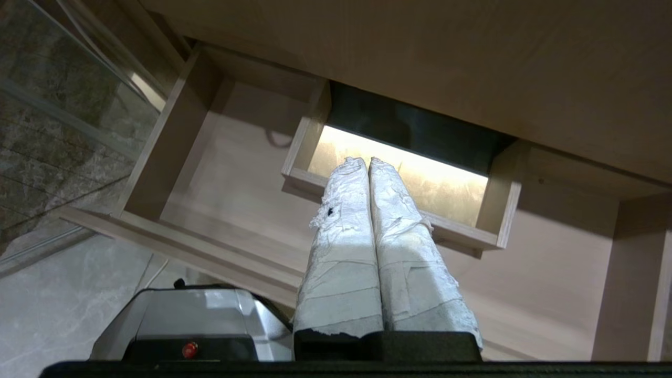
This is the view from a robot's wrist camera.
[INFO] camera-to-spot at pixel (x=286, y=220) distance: 28 inches.
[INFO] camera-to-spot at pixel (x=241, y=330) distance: 27 inches.
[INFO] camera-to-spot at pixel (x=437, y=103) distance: 22 inches.
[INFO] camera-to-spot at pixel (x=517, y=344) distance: 26 inches.
